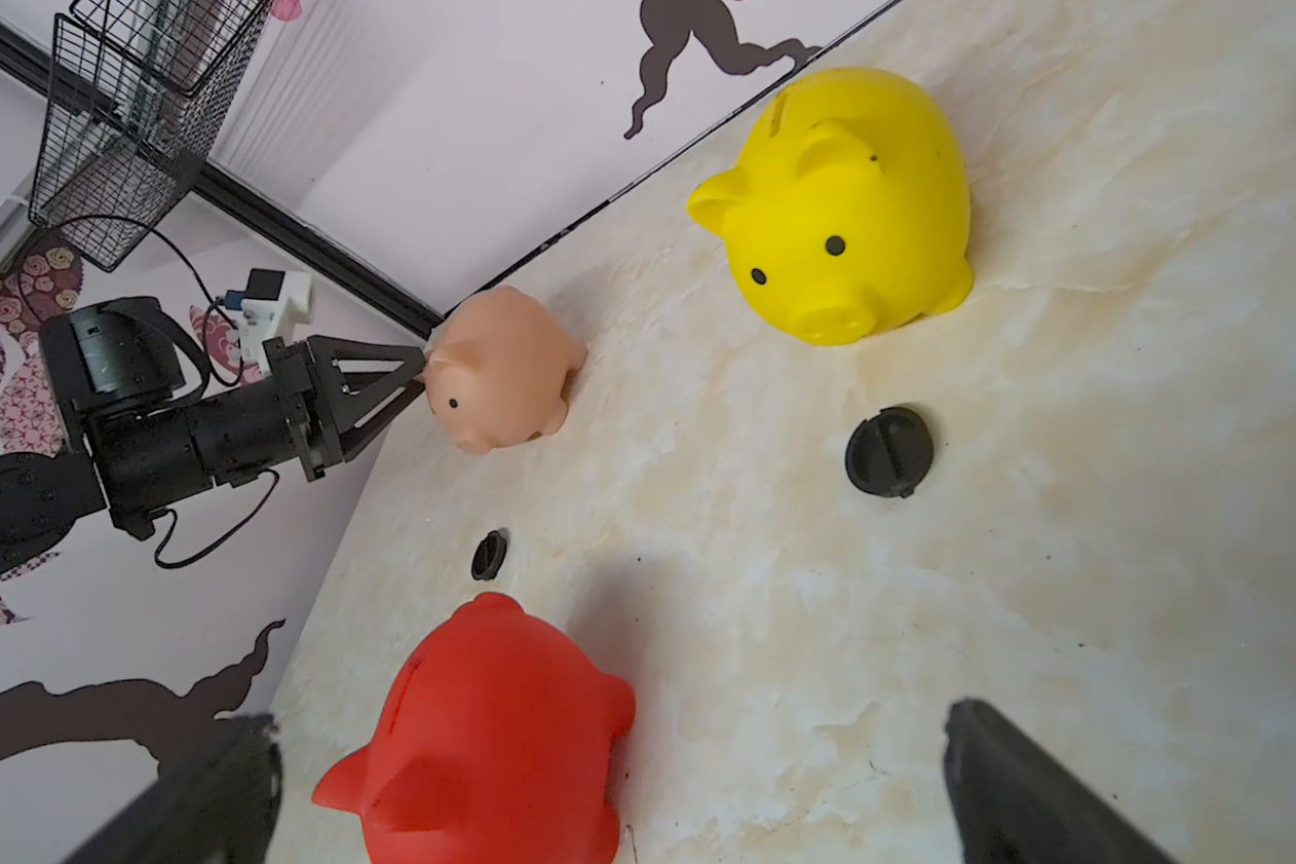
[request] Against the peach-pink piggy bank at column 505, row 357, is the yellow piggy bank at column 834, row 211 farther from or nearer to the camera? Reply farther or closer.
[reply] closer
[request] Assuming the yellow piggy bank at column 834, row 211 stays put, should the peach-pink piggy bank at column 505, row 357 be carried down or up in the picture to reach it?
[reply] up
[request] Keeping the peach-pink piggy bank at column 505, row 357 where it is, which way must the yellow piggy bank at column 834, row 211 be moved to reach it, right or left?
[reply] left
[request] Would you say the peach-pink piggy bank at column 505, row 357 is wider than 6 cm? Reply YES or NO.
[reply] YES
